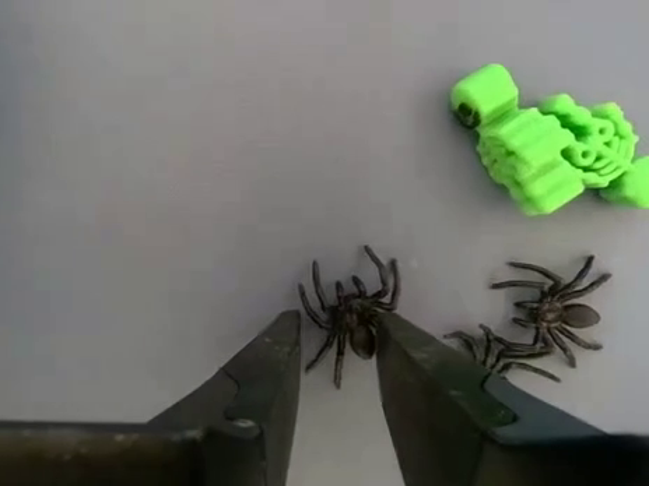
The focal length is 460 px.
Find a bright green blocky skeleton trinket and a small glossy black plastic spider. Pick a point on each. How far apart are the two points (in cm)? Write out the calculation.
Bright green blocky skeleton trinket: pixel (557, 145), depth ≈ 9.4 cm
Small glossy black plastic spider: pixel (495, 355), depth ≈ 11.1 cm
Difference across the image ≈ 4.8 cm
Depth difference = 11.1 - 9.4 = 1.7 cm
Distance = sqrt(difference across the image^2 + depth difference^2) = sqrt(4.8^2 + 1.7^2) = 5.1 cm
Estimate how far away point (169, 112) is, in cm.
9.7
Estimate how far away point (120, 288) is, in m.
0.102
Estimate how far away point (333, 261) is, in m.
0.106
